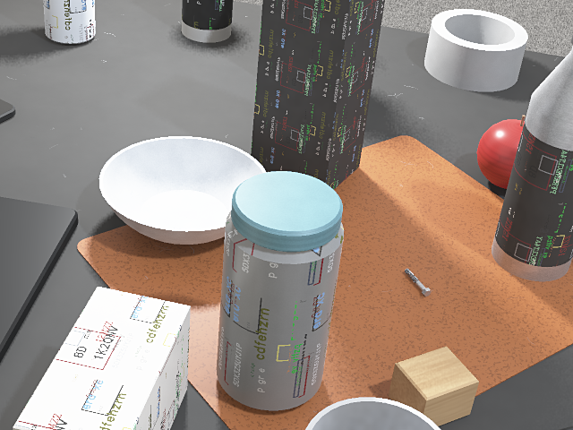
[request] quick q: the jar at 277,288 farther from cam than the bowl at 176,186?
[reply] nope
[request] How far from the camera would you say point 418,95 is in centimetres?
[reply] 102.2 cm
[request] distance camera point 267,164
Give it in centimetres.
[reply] 86.4 cm
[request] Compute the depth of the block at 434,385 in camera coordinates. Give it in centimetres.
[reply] 62.9 cm
